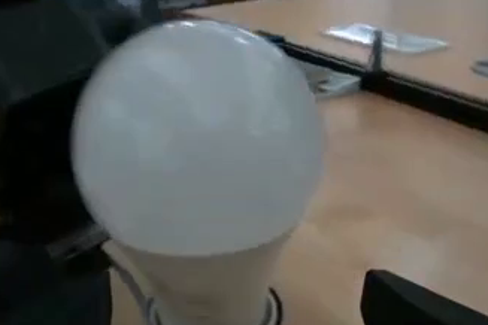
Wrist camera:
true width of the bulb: 0.052 meters.
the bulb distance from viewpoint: 0.095 meters.
